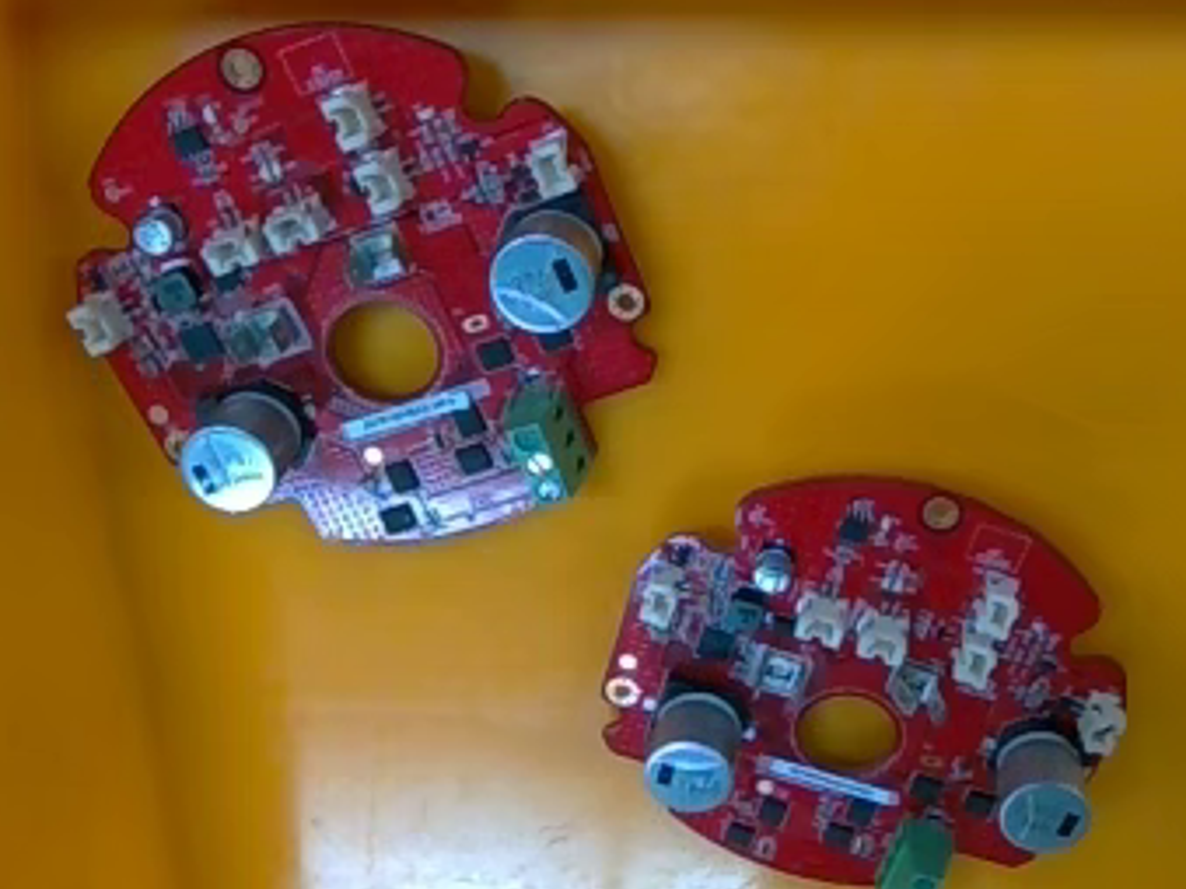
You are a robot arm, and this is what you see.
Turned upside down by a half turn, would the image show the circuit board located at column 250, row 204 in its left half?
no
Which vertical line of a 3x3 composition grid lies closer to the circuit board located at column 250, row 204: left or right?
left
